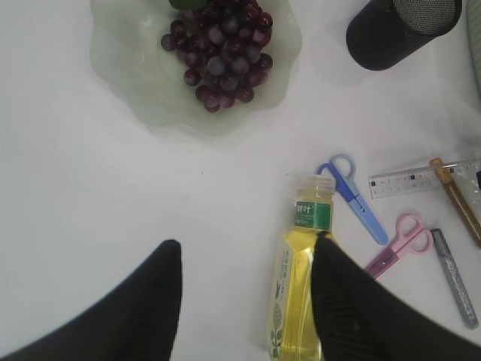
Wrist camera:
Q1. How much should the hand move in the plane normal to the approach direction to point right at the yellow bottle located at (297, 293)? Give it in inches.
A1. Right by 2.2 inches, down by 7.2 inches

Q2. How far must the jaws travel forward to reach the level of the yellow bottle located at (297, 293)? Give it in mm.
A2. Around 209 millimeters

